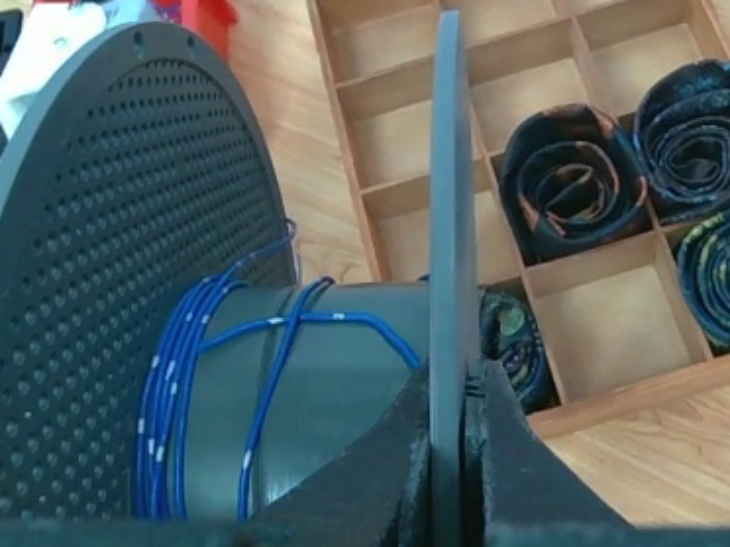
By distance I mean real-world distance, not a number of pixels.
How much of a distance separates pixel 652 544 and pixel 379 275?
1.637ft

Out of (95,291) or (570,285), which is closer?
(95,291)

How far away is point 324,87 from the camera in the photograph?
25.16 inches

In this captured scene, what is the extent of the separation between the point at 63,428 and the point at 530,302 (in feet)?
1.222

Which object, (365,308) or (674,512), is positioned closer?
(365,308)

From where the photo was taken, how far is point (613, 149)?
0.486m

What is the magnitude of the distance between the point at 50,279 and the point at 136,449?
0.128 ft

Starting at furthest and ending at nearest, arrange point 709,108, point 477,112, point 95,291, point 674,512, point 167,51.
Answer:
1. point 477,112
2. point 709,108
3. point 674,512
4. point 167,51
5. point 95,291

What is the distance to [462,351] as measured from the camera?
0.390 ft

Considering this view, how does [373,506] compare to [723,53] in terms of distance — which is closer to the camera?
[373,506]

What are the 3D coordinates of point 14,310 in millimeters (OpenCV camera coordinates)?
(-48, 5, 128)

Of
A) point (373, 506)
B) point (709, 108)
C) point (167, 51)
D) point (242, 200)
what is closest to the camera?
point (373, 506)

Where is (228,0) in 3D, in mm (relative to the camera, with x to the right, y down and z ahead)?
(-102, -210, 672)

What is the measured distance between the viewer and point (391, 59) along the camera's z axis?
628mm

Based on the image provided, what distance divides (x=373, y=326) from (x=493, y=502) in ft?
0.321

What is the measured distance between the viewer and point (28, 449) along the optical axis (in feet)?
0.424

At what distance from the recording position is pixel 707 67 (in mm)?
486

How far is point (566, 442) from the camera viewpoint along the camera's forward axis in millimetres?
494

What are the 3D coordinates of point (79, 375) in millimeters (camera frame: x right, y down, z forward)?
(-44, 16, 143)

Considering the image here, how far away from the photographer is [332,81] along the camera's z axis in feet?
1.916

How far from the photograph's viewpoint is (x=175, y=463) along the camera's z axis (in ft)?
0.532

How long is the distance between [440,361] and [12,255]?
2.50 inches

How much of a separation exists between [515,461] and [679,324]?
1.424ft
